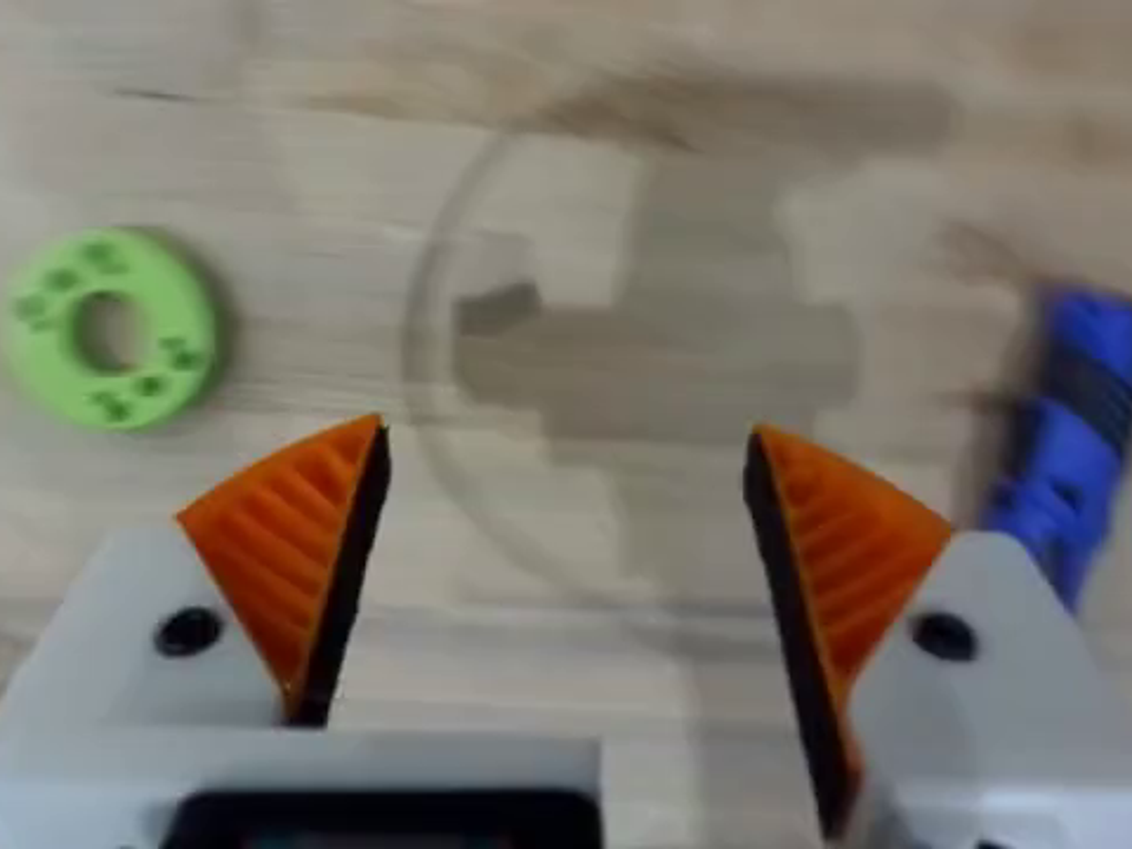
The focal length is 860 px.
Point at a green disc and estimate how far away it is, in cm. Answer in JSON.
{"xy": [119, 262], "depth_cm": 36.6}
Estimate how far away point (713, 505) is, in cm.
41.5
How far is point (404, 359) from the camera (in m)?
0.397
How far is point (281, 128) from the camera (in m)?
0.374
